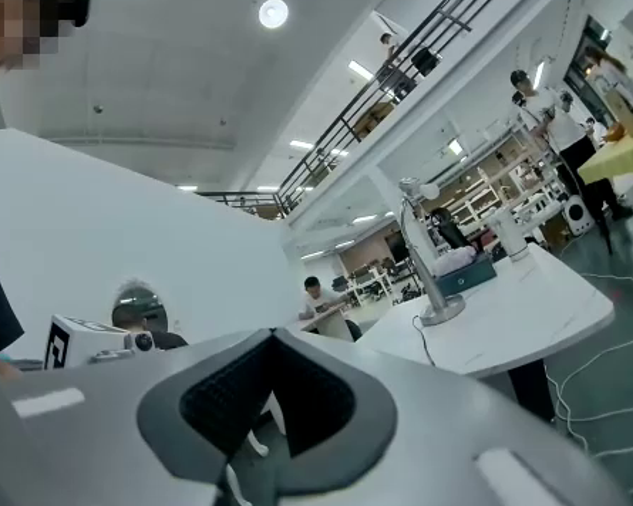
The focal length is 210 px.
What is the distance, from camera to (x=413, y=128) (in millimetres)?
2726

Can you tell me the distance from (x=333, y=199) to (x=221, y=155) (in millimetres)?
4129

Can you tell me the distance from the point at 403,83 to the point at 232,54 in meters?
3.487

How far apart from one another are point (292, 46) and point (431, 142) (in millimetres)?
3520

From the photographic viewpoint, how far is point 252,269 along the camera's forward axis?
7.678 ft

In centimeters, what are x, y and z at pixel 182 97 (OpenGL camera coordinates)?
(-294.2, 351.1, -351.6)

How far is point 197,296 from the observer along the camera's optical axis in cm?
178.6

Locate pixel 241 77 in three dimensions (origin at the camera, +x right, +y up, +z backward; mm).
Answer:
(-1599, 3997, -3748)

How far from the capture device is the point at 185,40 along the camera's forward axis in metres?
2.443

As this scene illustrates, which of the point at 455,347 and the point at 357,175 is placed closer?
the point at 455,347

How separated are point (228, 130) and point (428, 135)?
489.5 cm

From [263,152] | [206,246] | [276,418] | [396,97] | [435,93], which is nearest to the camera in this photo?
[276,418]

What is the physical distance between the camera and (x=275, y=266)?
258.8 cm

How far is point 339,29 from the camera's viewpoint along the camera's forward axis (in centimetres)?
287.7

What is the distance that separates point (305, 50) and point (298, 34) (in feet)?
1.312

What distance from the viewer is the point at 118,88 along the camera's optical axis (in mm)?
2502

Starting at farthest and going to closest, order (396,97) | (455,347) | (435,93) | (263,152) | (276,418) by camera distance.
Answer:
(263,152) → (396,97) → (435,93) → (276,418) → (455,347)

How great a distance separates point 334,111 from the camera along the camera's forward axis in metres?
5.573

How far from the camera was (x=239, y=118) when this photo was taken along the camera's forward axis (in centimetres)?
481.1

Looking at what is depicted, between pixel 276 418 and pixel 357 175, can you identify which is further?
pixel 357 175

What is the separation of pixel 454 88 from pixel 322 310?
127.54 inches

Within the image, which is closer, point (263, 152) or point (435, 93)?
point (435, 93)

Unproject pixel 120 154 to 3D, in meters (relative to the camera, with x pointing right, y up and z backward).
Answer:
(-5.034, 2.472, -3.810)
